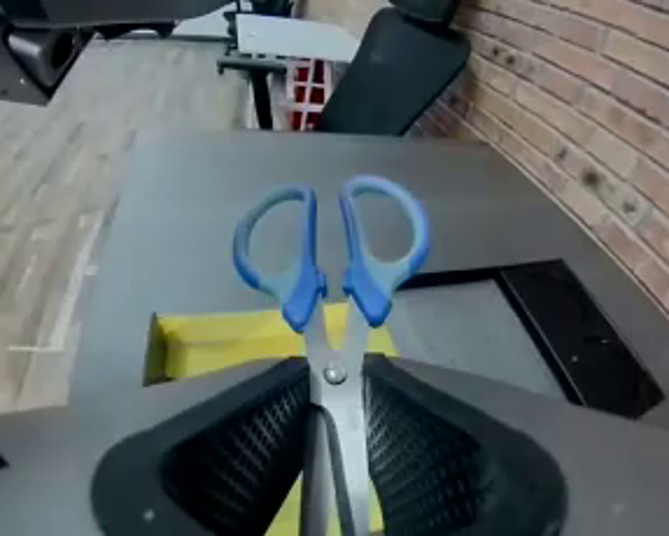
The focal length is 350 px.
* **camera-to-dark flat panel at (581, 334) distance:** 0.31 m
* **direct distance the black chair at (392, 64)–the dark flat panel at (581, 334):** 0.87 m
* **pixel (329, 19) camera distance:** 1.78 m
